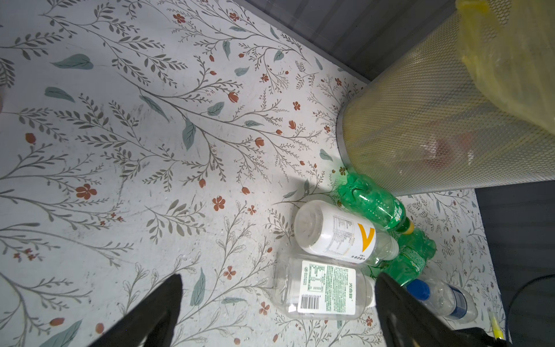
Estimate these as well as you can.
Query: Seen in this image, does the gripper lie right or left of the crushed green bottle at pixel x=365, y=198?
A) left B) right
Result: A) left
Query: From the gripper's fingertips, is the blue cap at pixel x=419, y=289 farther than 0.2 m away in a straight line?
A) Yes B) No
Result: A) Yes
Query: In the frame, is the white-labelled bottle at pixel x=336, y=234 right or left of the jaws?
A) right B) left
Result: A) right
Query: On the screen, to get to the crushed green bottle at pixel x=365, y=198, which vertical direction does the blue cap at pixel x=419, y=289 need to take?
A) down B) up
Result: B) up
Query: In the image, is the blue cap at pixel x=419, y=289 down or up with respect to the white-labelled bottle at pixel x=336, y=234?
A) down B) up
Result: A) down
